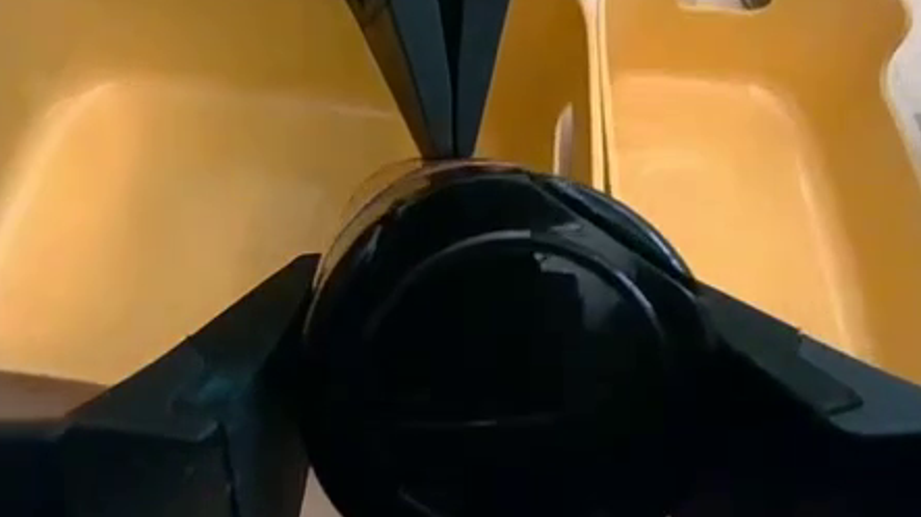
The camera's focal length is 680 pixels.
How far into the scene is the black cap at <502, 345>, counting from the camera? Answer in centimetres. Format: JSON
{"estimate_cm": 7.5}
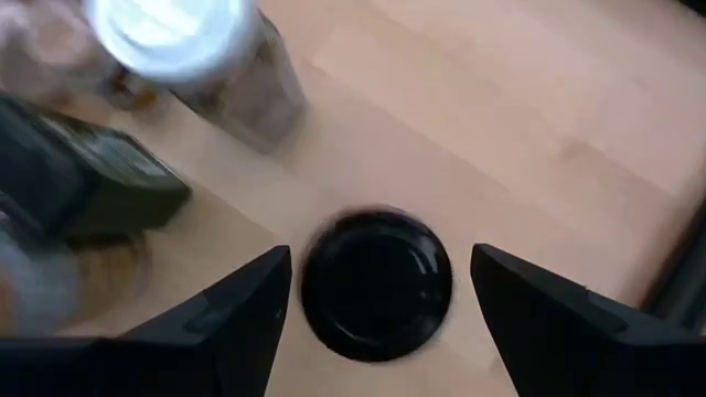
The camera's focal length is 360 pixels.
How far into the scene is the white-capped jar at <182, 33>, counting from the camera? Answer in centimetres. Format: JSON
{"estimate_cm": 10.9}
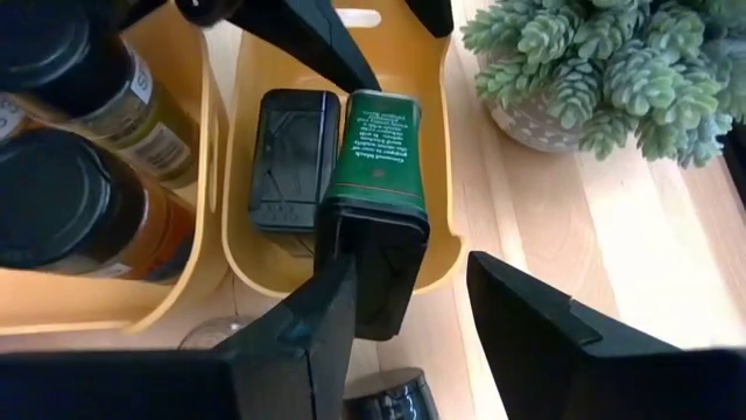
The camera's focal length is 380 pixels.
How far into the scene is the black box at <286, 158>, counting from the camera? Answer in centimetres. Format: JSON
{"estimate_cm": 14.4}
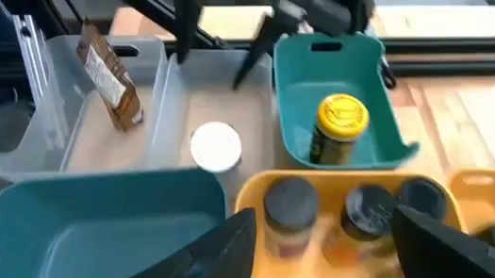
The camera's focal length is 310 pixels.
How far into the scene is the brown packet, counting from the camera? Answer in centimetres. Format: JSON
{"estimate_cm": 33.7}
